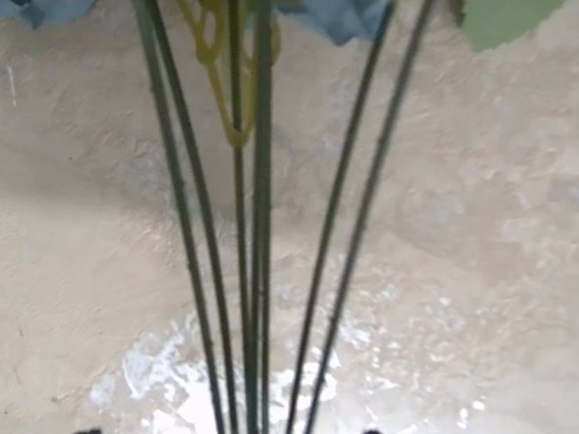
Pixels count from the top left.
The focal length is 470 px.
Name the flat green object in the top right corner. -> A leaf
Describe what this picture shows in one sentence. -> Several thin dark green stems, with bits of blue petals and a green leaf at the top, are seen against a mottled beige surface with shiny white patches.
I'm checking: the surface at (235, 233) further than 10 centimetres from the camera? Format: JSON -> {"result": true}
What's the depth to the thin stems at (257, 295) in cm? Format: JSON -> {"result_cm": 14.6}
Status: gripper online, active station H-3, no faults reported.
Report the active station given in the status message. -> Station H-3
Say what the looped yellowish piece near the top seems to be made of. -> It seems to be made of plastic.
